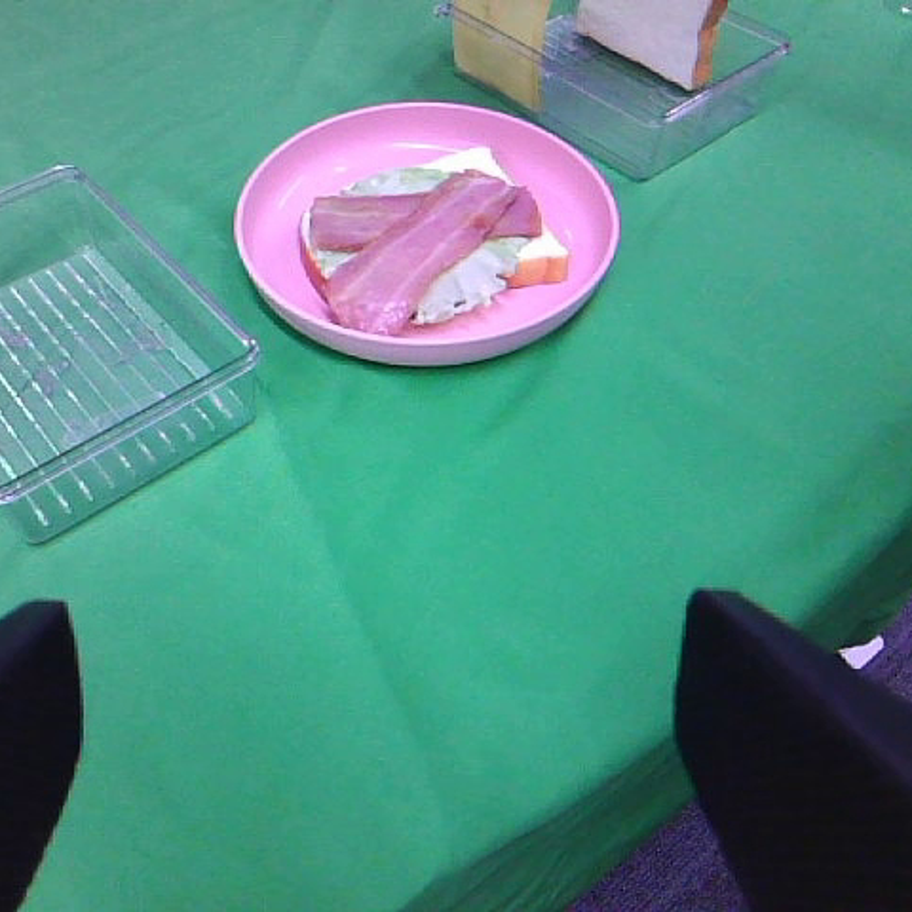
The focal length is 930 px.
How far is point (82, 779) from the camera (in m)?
0.35
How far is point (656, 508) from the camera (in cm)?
42.8
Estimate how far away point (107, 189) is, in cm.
59.0
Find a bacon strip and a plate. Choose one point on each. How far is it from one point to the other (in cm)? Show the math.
Bacon strip: pixel (375, 289), depth: about 48.6 cm
Plate: pixel (342, 151), depth: about 57.8 cm
Gap across the image: about 9.9 cm
Depth gap = 57.8 - 48.6 = 9.2 cm
Total distance = sqrt(gap across the image^2 + depth gap^2) = sqrt(9.9^2 + 9.2^2) = 13.5 cm
